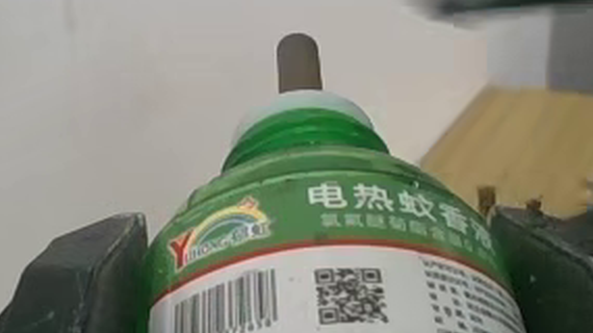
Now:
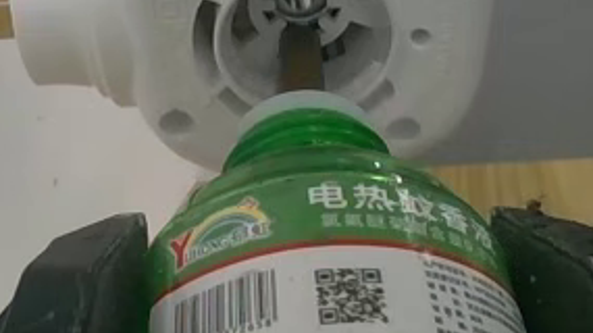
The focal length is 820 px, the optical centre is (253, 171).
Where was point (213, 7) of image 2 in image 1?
moved
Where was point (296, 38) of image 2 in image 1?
moved
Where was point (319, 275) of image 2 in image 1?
moved
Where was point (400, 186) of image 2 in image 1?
on the gripper
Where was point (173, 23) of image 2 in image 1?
moved
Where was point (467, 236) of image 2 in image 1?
on the gripper
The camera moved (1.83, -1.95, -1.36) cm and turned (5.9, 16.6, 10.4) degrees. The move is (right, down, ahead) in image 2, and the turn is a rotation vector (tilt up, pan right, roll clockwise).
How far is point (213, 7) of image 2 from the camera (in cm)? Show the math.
Same point in image 1: it moved, so can't triangulate
Depth ≈ 11.9 cm
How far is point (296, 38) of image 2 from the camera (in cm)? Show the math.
Same point in image 1: it moved, so can't triangulate
Depth ≈ 12.5 cm
